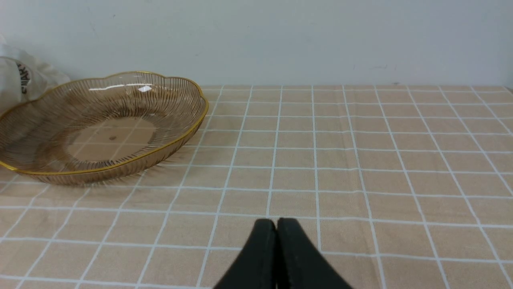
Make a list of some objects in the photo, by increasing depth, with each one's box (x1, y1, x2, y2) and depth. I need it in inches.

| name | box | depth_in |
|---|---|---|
| brown glass bowl | [0, 72, 208, 185] | 18.8 |
| white plastic bag | [0, 35, 70, 115] | 19.6 |

